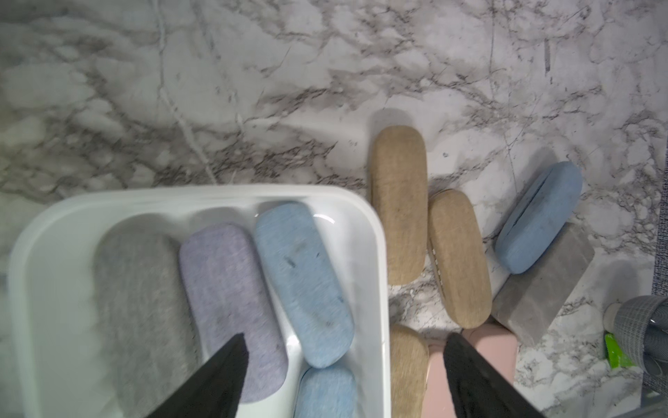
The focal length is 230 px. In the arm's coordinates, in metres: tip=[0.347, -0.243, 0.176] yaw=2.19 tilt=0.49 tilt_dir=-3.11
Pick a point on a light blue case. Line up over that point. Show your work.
Light blue case: pixel (291, 247)
Going straight down, the gripper lands at: (301, 262)
Gap right in the picture ≈ -0.010 m
Gap up in the picture ≈ 0.013 m
Picture right, in the arm's axes = (cos(yaw), sin(yaw)) = (cos(2.19), sin(2.19)) = (-0.580, 0.814)
Picture up, in the arm's axes = (-sin(yaw), cos(yaw)) = (-0.814, -0.580)
Move = gap right × picture right + gap up × picture up = -0.010 × (-0.580, 0.814) + 0.013 × (-0.814, -0.580) = (-0.005, -0.016) m
Target = tip + move = (0.347, -0.243) + (-0.005, -0.016) = (0.342, -0.259) m
Length of the move = √((-0.005)² + (-0.016)²) = 0.017 m
Lined up already (within 0.02 m)? 0.017 < 0.02, so yes
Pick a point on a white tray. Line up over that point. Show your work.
White tray: pixel (66, 385)
Going straight down, the gripper lands at: (301, 262)
Gap right in the picture ≈ -0.164 m
Gap up in the picture ≈ -0.063 m
Picture right, in the arm's axes = (cos(yaw), sin(yaw)) = (cos(2.19), sin(2.19)) = (-0.580, 0.814)
Picture up, in the arm's axes = (-sin(yaw), cos(yaw)) = (-0.814, -0.580)
Move = gap right × picture right + gap up × picture up = -0.164 × (-0.580, 0.814) + (-0.063) × (-0.814, -0.580) = (0.146, -0.097) m
Target = tip + move = (0.347, -0.243) + (0.146, -0.097) = (0.493, -0.340) m
Length of the move = √(0.146² + (-0.097)²) = 0.175 m
Lined up already (within 0.02 m)? 0.175 ≥ 0.02, so no
